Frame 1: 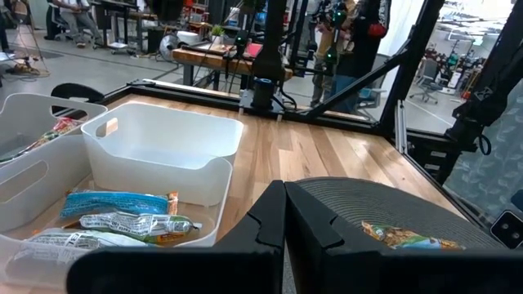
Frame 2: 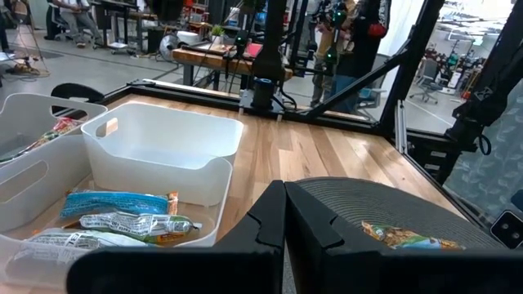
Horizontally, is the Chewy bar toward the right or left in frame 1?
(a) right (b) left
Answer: (b) left
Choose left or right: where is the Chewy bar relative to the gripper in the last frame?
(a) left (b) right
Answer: (a) left
